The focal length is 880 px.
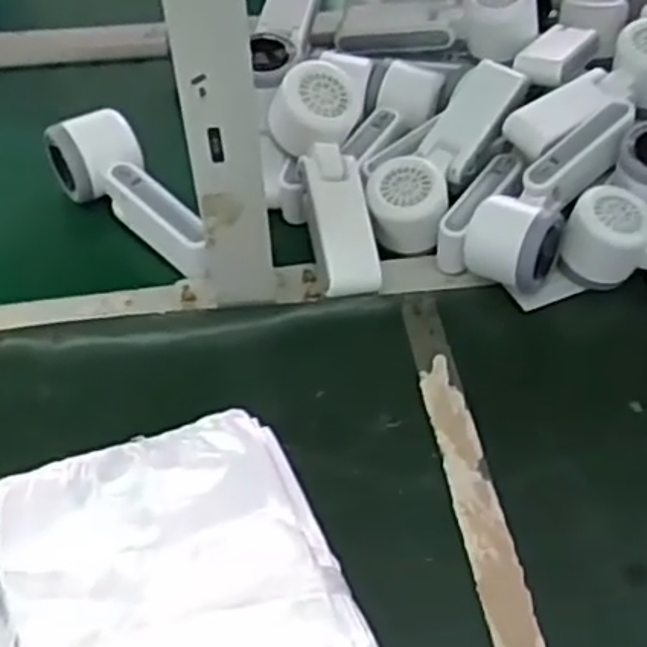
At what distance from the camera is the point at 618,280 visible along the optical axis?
606 mm

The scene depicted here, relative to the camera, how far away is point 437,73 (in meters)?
0.714

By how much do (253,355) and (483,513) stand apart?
0.176 meters

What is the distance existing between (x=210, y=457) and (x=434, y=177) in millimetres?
266

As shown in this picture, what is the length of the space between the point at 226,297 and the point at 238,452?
0.139m

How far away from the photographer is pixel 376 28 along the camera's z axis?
75.7 cm

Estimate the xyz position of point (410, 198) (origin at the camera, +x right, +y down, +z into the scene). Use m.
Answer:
(0.061, -0.087, 0.613)

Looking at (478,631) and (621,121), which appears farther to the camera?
(621,121)

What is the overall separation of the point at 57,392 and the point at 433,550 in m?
0.249

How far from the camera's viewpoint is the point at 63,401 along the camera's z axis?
0.556m

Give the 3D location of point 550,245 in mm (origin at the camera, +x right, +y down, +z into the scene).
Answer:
(153, -52, 584)

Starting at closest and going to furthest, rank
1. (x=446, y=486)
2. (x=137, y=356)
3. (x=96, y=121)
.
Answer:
(x=446, y=486) → (x=137, y=356) → (x=96, y=121)

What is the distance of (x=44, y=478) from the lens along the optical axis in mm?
481

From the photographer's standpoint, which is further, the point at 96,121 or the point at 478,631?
the point at 96,121

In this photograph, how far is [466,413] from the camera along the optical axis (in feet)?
1.803

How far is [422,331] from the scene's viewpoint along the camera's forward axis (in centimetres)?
59.3

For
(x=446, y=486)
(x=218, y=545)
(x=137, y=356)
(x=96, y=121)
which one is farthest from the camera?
(x=96, y=121)

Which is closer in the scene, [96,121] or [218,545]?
[218,545]

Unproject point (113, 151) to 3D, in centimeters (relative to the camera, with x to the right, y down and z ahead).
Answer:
(-15.1, -12.4, 66.6)

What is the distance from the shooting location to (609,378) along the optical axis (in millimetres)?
591

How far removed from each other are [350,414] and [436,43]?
34.3 cm

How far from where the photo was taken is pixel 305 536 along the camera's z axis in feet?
1.503

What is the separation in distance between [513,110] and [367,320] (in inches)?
8.00
